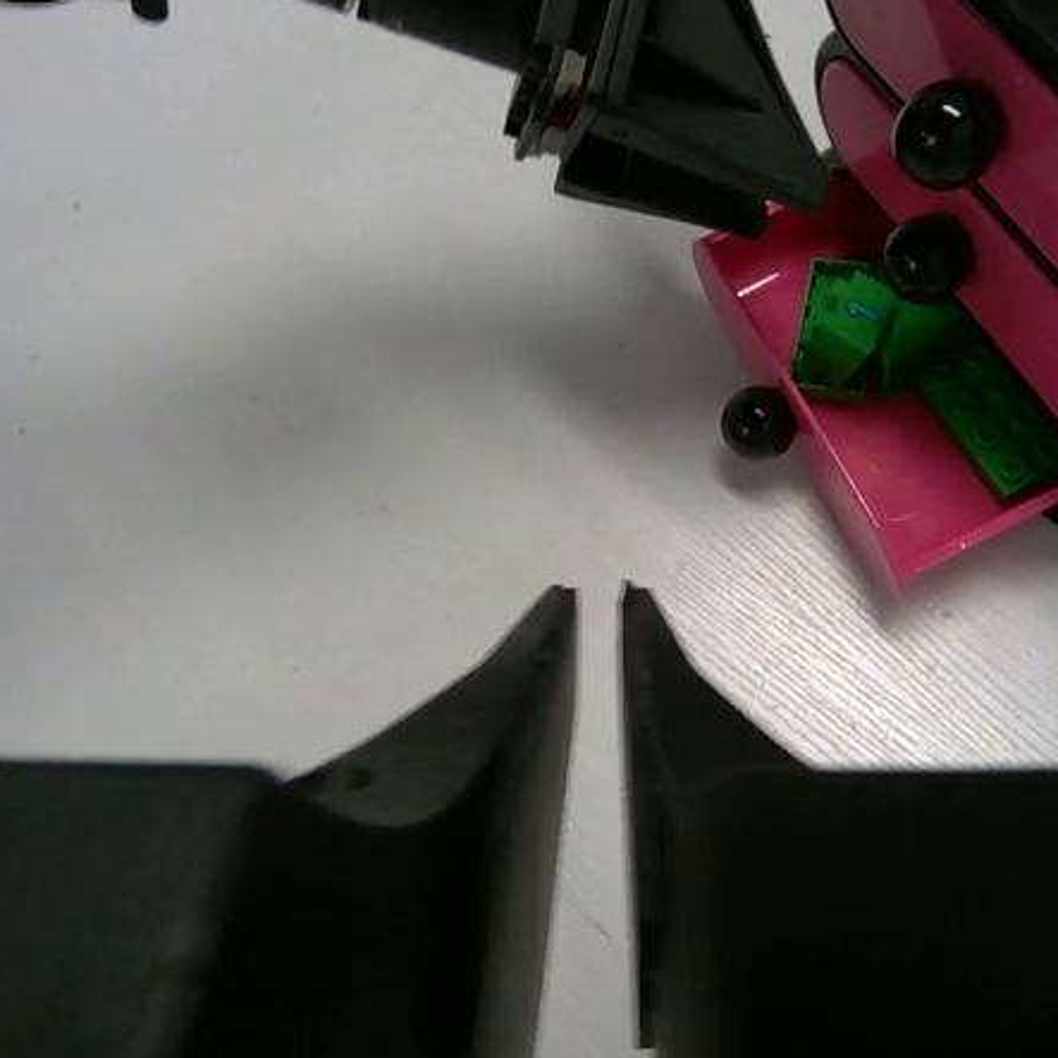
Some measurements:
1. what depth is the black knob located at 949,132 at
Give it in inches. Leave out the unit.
10.3
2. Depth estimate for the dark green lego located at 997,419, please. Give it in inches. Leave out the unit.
14.5
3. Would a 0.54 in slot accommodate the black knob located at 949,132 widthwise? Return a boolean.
false
